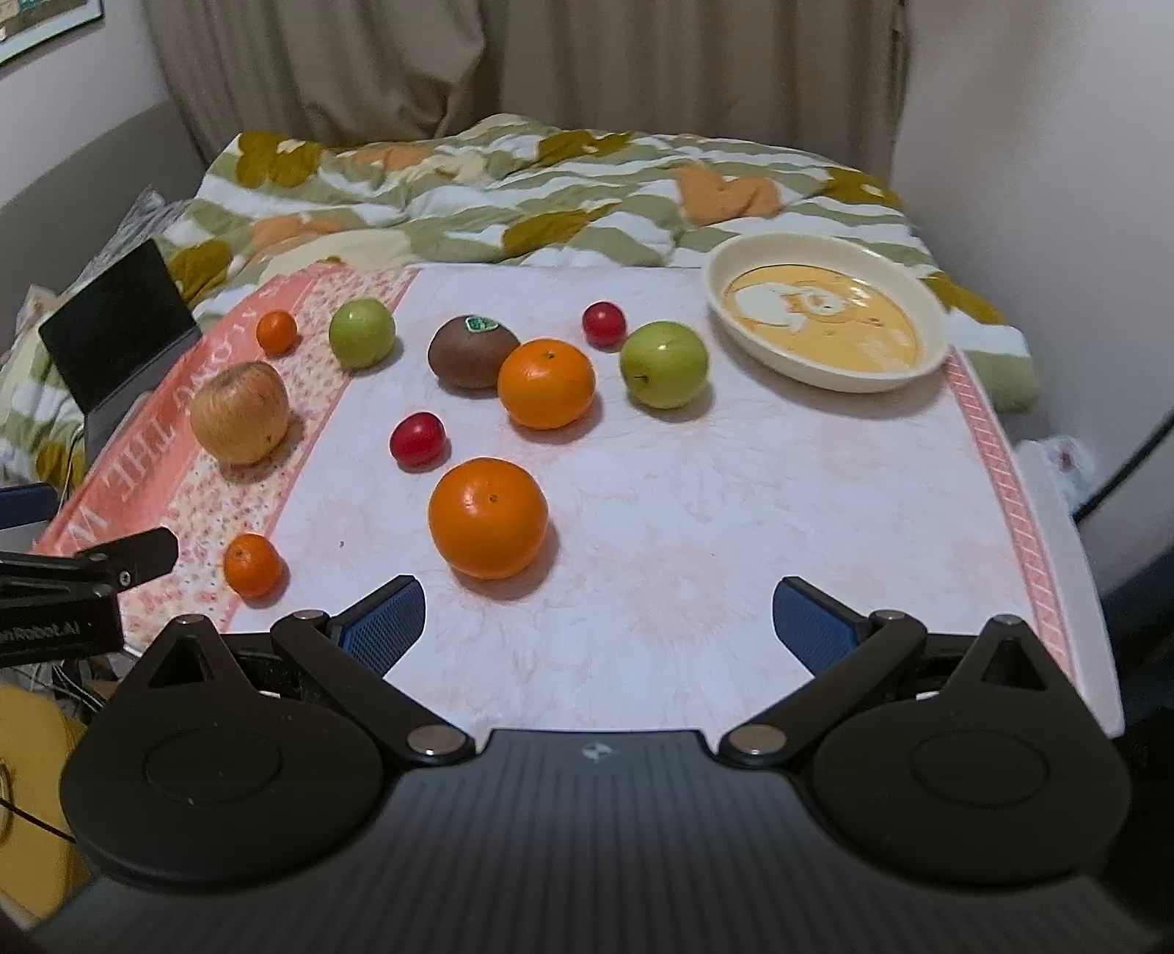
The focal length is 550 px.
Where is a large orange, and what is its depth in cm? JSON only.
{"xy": [486, 508], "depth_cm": 24.5}
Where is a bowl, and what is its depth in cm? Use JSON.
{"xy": [748, 253], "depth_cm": 43.0}
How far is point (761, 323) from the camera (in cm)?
39.0
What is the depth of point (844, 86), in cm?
114.2
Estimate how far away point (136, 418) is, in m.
0.31
